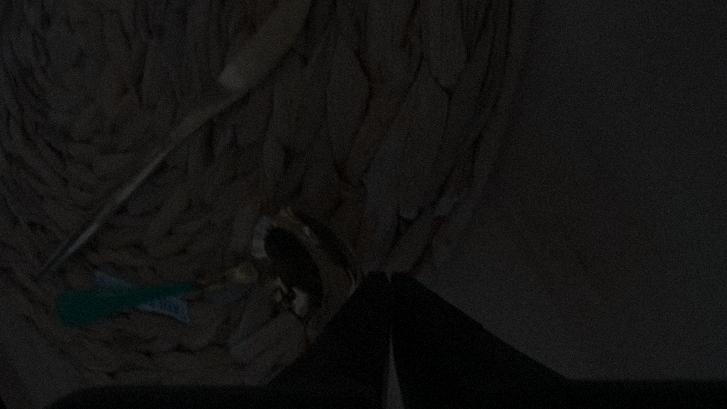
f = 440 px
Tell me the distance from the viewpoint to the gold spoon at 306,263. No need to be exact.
6 in

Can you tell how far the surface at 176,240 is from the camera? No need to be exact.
7 in

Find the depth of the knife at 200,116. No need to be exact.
6 in

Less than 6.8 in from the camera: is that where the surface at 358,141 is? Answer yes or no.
Yes

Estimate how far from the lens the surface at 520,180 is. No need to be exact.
5 in

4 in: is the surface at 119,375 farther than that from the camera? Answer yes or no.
Yes

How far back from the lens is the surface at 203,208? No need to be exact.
7 in

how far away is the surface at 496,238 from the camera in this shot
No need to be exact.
5 in

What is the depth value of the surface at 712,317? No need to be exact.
4 in

